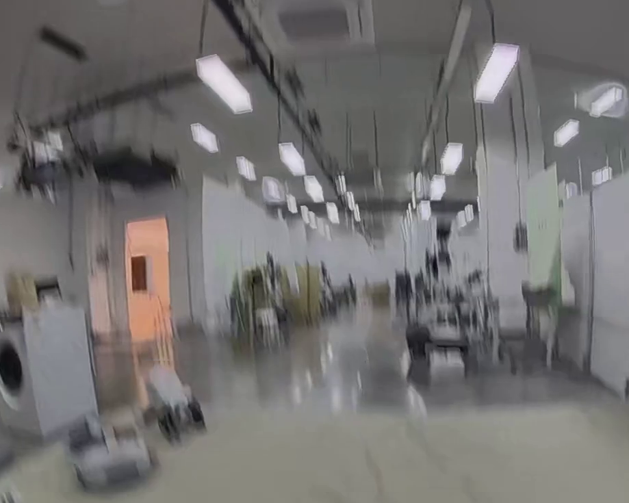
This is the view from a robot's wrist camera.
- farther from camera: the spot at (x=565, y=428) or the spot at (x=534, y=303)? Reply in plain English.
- The more distant is the spot at (x=534, y=303).
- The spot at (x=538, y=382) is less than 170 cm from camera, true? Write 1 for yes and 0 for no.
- 0
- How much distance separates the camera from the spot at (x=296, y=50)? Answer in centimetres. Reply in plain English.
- 379 cm, roughly.
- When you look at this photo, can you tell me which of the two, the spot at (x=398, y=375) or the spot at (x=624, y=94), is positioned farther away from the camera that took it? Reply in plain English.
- The spot at (x=624, y=94), by depth.
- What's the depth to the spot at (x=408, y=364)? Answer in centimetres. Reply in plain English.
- Roughly 414 cm from the viewpoint.
